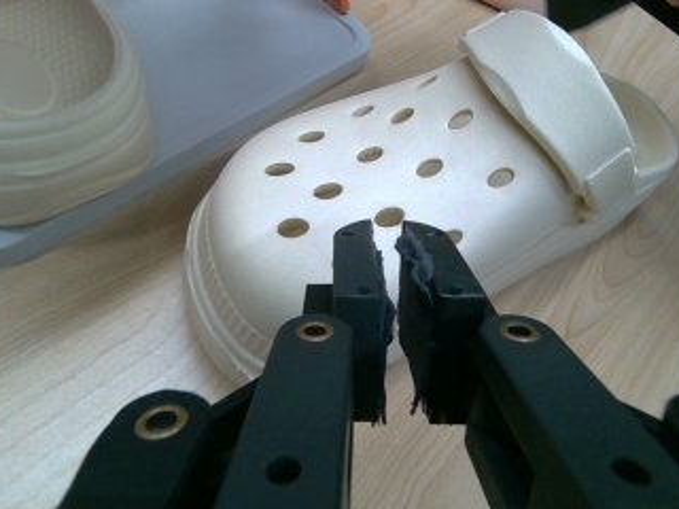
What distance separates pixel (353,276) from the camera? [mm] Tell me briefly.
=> Seen from the camera, pixel (353,276) lies at a depth of 83 millimeters.
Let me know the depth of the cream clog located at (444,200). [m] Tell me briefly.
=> The cream clog located at (444,200) sits 0.141 meters from the camera.
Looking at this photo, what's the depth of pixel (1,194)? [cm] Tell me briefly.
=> In this image, the depth of pixel (1,194) is roughly 14.8 centimeters.
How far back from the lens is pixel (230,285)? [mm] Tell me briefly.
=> Looking through the camera, pixel (230,285) is about 124 millimeters away.
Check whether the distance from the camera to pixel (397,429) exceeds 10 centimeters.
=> Yes
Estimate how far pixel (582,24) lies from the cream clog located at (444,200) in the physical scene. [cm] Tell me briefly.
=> Taking depth into account, the cream clog located at (444,200) and pixel (582,24) are 10.3 centimeters apart.
